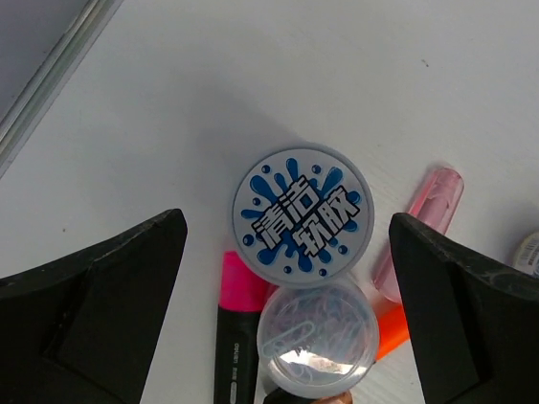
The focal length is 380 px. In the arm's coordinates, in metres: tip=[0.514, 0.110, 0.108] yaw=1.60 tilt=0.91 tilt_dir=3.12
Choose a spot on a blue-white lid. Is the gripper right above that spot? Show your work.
Blue-white lid: at (303, 210)
Where the gripper would land: (285, 217)
Gap right in the picture ≈ 0.008 m
Gap up in the picture ≈ 0.003 m
Picture right, in the arm's axes = (cos(yaw), sin(yaw)) = (cos(1.60), sin(1.60)) = (-0.029, 1.000)
Picture up, in the arm's axes = (-sin(yaw), cos(yaw)) = (-1.000, -0.029)
Move = gap right · picture right + gap up · picture up = 0.008 · (-0.029, 1.000) + 0.003 · (-1.000, -0.029) = (-0.003, 0.008) m
Target = tip + move = (0.514, 0.110) + (-0.003, 0.008) = (0.511, 0.118) m
Distance to move = √((-0.003)² + 0.008²) = 0.009 m
Lined up (within 0.02 m)? 0.009 < 0.02, so yes
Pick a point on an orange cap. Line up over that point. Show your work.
Orange cap: at (393, 323)
Where the gripper would land: (285, 217)
Gap right in the picture ≈ 0.065 m
Gap up in the picture ≈ -0.067 m
Picture right, in the arm's axes = (cos(yaw), sin(yaw)) = (cos(1.60), sin(1.60)) = (-0.029, 1.000)
Picture up, in the arm's axes = (-sin(yaw), cos(yaw)) = (-1.000, -0.029)
Move = gap right · picture right + gap up · picture up = 0.065 · (-0.029, 1.000) + (-0.067) · (-1.000, -0.029) = (0.065, 0.067) m
Target = tip + move = (0.514, 0.110) + (0.065, 0.067) = (0.579, 0.177) m
Distance to move = √(0.065² + 0.067²) = 0.093 m
Lined up to begin with (within 0.02 m)? 0.093 ≥ 0.02, so no
